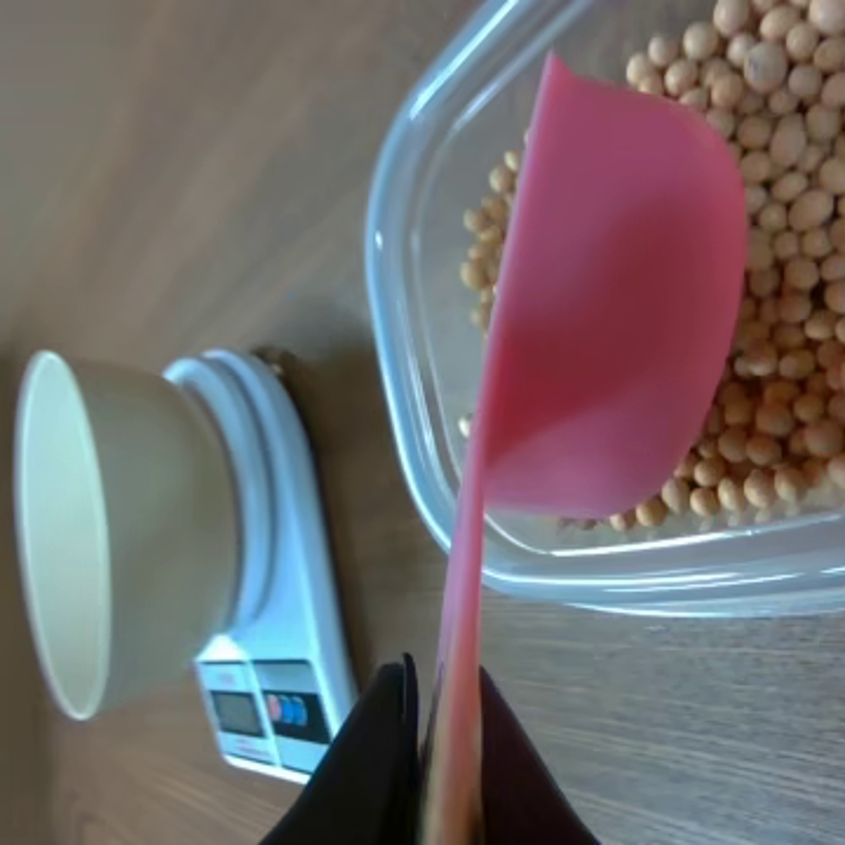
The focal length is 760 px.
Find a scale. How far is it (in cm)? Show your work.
Pixel: (273, 665)
Endpoints: (213, 353), (293, 780)
Apparent size = √((293 - 213)² + (780 - 353)²) = 434 px
True size ≈ 21.1 cm
Depth = focal length × true size / apparent size = 760 × 21.1 / 434 = 36.9 cm
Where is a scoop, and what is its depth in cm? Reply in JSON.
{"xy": [618, 289], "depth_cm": 10.7}
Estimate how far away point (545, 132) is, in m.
0.110
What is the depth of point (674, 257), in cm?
10.9
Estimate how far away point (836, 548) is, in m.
0.105
